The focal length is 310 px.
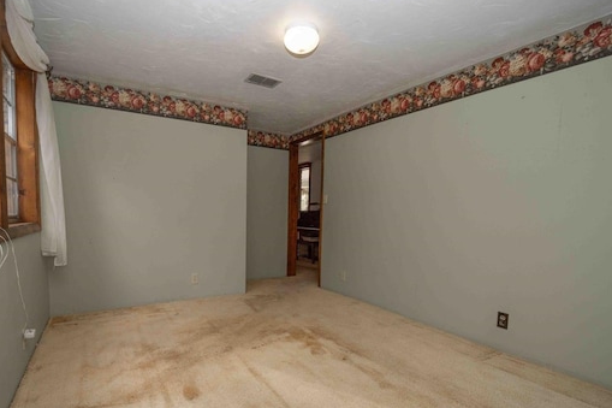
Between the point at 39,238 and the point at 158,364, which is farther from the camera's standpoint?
the point at 39,238

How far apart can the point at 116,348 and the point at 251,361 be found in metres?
1.02

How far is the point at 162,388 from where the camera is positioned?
1606 mm

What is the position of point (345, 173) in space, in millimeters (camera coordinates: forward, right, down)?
(3797, 467, -351)

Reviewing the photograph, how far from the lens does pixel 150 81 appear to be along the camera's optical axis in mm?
2909

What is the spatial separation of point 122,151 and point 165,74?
890mm

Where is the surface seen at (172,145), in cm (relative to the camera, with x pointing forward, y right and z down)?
(324, -145, -63)

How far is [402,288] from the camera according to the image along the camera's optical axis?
3.07 meters

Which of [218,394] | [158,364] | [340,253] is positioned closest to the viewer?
[218,394]

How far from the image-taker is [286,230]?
479 centimetres

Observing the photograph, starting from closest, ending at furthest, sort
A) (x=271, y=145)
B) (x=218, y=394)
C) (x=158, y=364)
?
(x=218, y=394) < (x=158, y=364) < (x=271, y=145)

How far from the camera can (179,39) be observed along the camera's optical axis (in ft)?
7.19

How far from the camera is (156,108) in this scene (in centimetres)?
317

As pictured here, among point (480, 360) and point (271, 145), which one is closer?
point (480, 360)

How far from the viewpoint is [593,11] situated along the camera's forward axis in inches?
78.9

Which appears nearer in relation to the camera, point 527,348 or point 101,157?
point 527,348

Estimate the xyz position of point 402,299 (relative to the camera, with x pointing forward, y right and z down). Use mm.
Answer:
(3067, 949, 960)

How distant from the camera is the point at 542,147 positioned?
2.22 meters

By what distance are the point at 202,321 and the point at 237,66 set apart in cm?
226

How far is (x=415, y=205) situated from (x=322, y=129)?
1733 millimetres

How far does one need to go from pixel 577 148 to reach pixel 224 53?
2497 mm

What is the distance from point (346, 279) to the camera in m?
3.73

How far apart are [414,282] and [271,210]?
7.84ft
